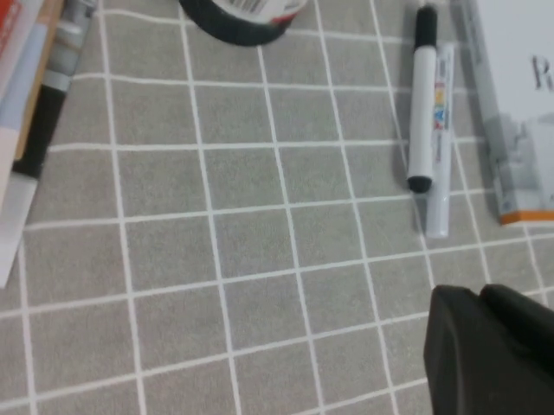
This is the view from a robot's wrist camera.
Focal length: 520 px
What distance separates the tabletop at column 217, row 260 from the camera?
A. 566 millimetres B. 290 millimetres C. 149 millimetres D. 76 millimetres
B.
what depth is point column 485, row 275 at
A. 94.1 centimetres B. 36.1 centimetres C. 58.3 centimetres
B.
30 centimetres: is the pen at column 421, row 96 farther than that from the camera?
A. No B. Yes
B.
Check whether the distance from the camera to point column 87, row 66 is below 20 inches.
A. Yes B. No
A.
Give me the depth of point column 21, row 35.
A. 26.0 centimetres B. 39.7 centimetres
A.
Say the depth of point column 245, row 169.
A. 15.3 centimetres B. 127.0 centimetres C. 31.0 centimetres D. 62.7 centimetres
C.
